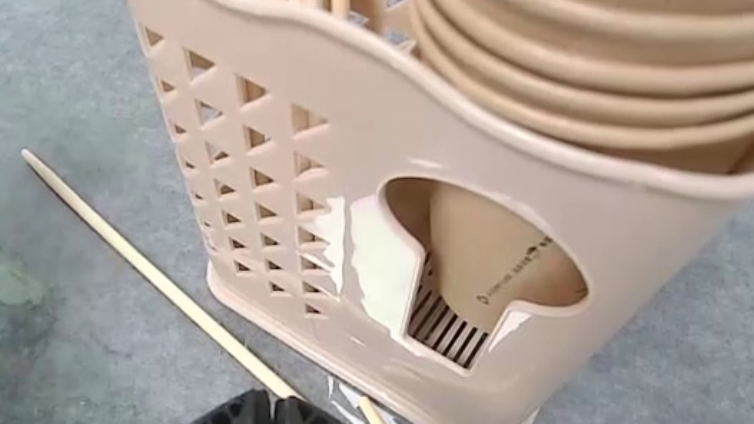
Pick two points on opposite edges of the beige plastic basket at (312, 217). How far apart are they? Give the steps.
Physical size ≈ 13.2 cm
Edges: (139, 30), (624, 320)
Size in pixels = √((624 - 139)² + (320 - 30)²) = 565 px
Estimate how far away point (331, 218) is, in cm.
16.9
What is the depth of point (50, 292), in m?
0.273
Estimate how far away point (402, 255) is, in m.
0.161
